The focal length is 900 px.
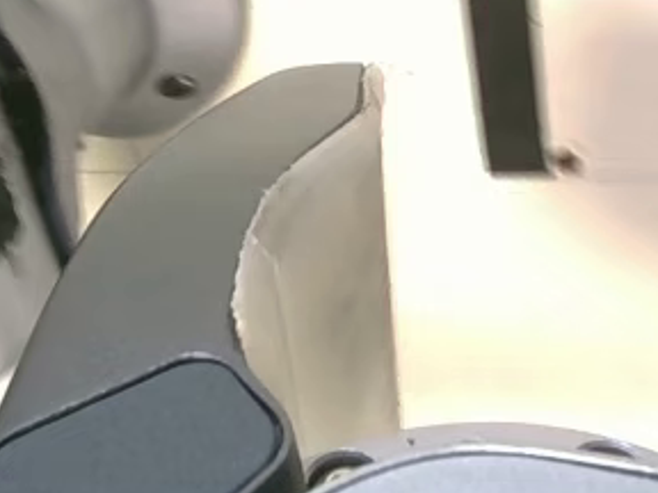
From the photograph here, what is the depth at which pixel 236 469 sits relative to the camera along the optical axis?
67 mm

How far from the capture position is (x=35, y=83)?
209 millimetres

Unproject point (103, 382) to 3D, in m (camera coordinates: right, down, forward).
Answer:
(-0.018, 0.011, 0.075)

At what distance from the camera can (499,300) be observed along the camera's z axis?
1.032ft

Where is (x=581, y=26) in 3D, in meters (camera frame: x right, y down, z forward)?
(0.071, -0.062, 0.242)

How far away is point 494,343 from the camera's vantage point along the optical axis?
12.91 inches

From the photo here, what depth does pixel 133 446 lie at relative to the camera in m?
0.07

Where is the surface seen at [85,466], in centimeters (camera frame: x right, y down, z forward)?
(-1.8, 1.6, 6.9)

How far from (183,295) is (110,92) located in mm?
185

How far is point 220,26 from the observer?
0.26 meters

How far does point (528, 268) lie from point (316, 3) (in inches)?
4.51

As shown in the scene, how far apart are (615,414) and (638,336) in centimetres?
4.1

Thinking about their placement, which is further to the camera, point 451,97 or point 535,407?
point 535,407

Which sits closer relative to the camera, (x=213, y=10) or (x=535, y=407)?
(x=213, y=10)

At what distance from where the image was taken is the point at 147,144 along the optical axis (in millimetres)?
314

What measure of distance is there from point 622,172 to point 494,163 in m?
0.04

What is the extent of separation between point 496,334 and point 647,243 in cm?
6.8

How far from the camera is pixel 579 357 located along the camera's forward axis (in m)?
0.32

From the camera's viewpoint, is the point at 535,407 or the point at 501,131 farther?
the point at 535,407

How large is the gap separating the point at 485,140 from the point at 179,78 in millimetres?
97

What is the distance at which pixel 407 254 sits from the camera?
313mm
